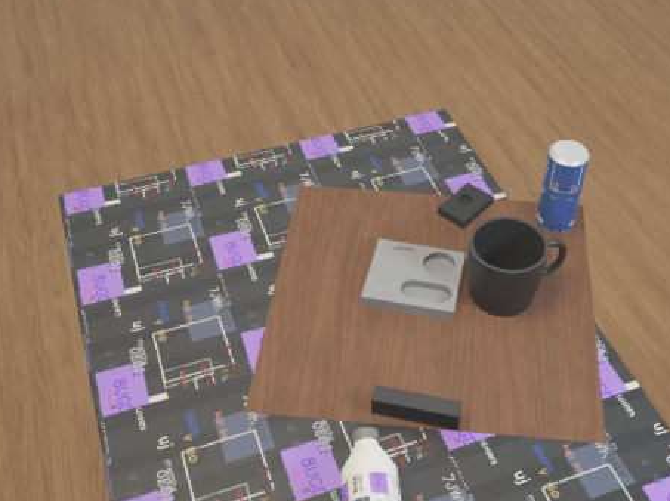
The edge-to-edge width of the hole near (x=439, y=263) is 1.7in.
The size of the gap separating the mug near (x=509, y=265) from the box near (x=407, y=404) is 6.1in.
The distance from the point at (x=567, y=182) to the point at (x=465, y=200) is 6.7in.
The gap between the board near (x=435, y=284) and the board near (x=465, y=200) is 2.5in.
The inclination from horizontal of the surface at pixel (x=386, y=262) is 0 deg.
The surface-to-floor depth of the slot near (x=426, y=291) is 0.5in.
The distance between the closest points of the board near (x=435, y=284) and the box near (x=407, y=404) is 5.4in.
